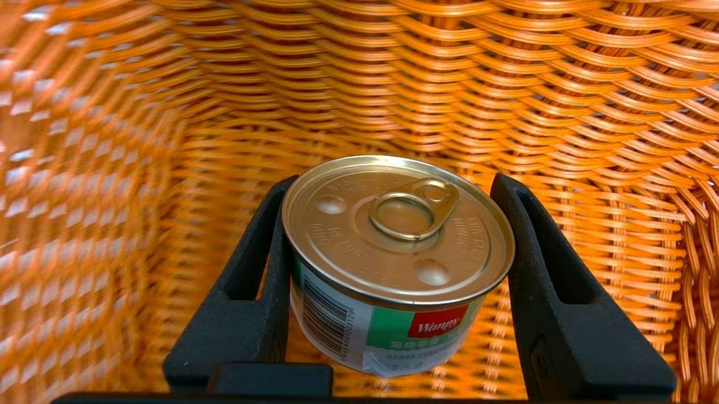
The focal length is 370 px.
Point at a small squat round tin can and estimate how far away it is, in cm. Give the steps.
Position in the image: (400, 236)
Endpoints: (285, 196), (474, 317)
Apparent span = √((474 - 285)² + (317 - 196)²) = 224 px
Real span ≈ 5.9 cm
Depth = focal length × real span / apparent span = 370 × 5.9 / 224 = 9.7 cm
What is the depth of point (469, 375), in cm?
15.2
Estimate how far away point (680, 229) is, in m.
0.160
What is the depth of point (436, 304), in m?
0.082
